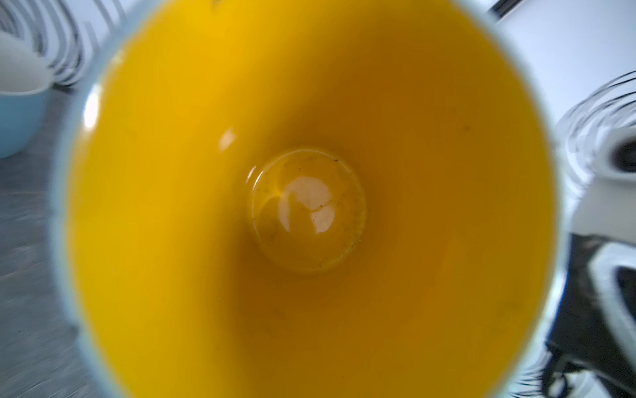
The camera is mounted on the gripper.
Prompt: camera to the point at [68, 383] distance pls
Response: Close to 204 millimeters.

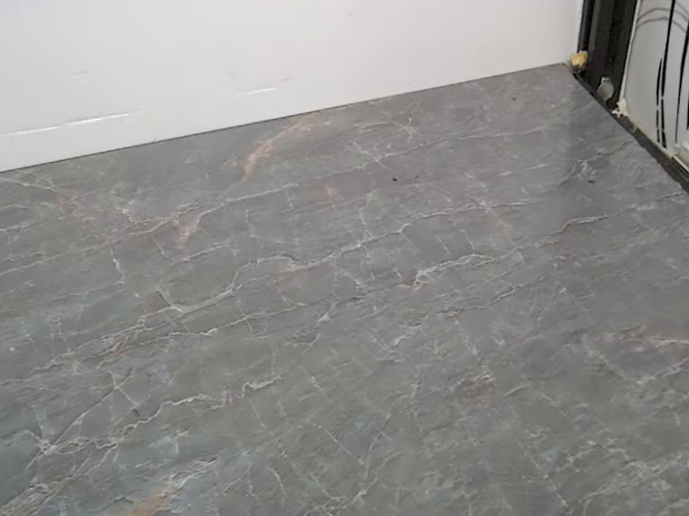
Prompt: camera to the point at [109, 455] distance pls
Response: Close to 234 millimeters.

